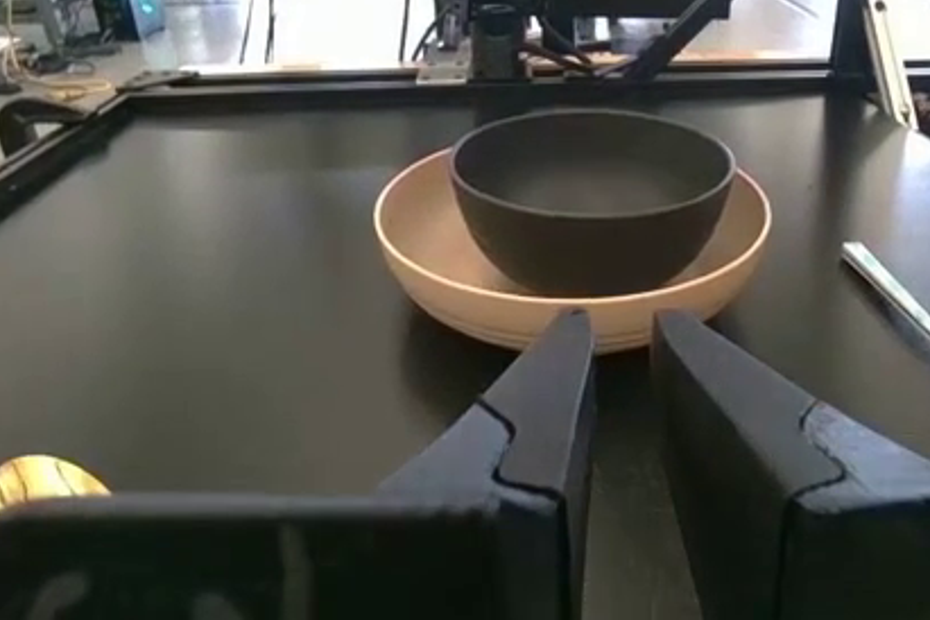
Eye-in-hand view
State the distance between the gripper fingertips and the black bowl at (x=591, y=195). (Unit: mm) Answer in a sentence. Measured at the fingertips, my distance to the black bowl at (x=591, y=195) is 348 mm.
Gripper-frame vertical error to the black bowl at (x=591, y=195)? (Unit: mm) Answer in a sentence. The TCP, moving up or down in gripper coordinates to center on the black bowl at (x=591, y=195), needs to go 86 mm down.
